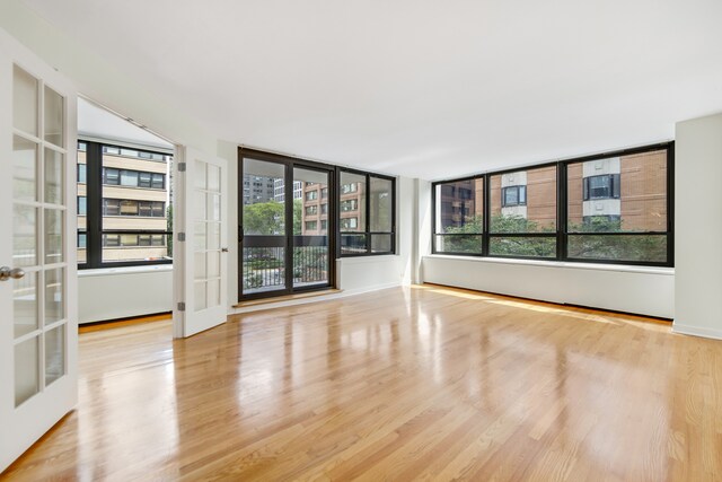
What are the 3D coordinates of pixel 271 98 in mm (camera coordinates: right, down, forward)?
(-864, -1369, 2951)

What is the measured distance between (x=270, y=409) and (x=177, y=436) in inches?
20.5

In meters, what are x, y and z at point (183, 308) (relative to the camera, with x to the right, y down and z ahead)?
(-1.96, 0.75, 3.38)

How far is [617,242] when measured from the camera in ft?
15.3

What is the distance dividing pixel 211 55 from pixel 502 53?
6.93ft

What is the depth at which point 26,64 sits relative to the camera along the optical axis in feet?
5.18

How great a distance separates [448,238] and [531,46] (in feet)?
17.0

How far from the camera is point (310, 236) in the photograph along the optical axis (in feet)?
17.7

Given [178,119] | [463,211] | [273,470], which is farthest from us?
[463,211]

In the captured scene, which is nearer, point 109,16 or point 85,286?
point 109,16

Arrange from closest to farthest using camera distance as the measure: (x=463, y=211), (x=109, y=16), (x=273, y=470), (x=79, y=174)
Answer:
(x=273, y=470) < (x=109, y=16) < (x=79, y=174) < (x=463, y=211)

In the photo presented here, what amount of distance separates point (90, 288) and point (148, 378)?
2166 mm

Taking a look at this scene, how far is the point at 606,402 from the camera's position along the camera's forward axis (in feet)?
6.84

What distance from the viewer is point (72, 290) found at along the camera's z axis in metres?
1.96

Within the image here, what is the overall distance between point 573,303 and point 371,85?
4536 mm

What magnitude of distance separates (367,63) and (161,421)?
278 centimetres

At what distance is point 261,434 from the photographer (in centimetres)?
176

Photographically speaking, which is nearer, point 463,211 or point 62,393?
point 62,393

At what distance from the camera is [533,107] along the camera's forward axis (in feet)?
10.2

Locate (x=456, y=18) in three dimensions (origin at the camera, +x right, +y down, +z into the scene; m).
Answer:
(0.57, -1.33, 1.84)

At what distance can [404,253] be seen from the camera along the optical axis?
692cm

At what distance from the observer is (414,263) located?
7.12 meters

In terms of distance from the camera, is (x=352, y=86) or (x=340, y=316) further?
(x=340, y=316)
